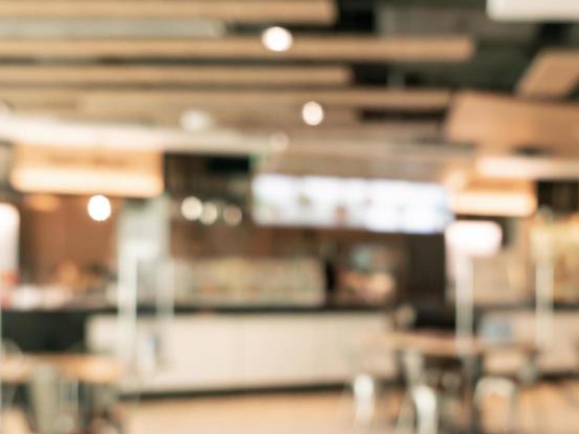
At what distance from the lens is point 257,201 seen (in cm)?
1385

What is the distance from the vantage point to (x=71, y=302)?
11361mm

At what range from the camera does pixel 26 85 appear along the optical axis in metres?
9.46

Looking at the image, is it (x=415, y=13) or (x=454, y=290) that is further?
(x=454, y=290)

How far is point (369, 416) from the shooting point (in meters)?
10.2

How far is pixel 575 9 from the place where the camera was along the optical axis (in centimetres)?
599

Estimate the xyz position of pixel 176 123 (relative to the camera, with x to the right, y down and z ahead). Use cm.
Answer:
(-128, -106, 1166)

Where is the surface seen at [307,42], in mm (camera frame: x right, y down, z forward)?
(144, -1254, 7241)

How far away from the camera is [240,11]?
6318mm

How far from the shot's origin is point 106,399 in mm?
7081

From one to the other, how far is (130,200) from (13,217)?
152 cm

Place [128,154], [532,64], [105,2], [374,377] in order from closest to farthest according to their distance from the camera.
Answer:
1. [105,2]
2. [532,64]
3. [374,377]
4. [128,154]

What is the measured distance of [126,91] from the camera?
9.60 meters

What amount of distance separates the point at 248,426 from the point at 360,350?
6.72ft

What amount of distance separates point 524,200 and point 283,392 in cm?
521

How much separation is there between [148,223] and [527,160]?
523 cm

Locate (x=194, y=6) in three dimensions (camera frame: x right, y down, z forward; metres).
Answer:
(-0.58, -1.30, 6.37)

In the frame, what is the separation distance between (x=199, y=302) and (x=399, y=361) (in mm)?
3315

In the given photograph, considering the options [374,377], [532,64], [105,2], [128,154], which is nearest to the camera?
[105,2]

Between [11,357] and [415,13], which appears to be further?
[11,357]

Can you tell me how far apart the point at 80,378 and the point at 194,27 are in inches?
99.5

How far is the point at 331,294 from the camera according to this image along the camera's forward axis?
45.7 ft

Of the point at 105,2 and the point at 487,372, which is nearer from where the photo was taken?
the point at 105,2
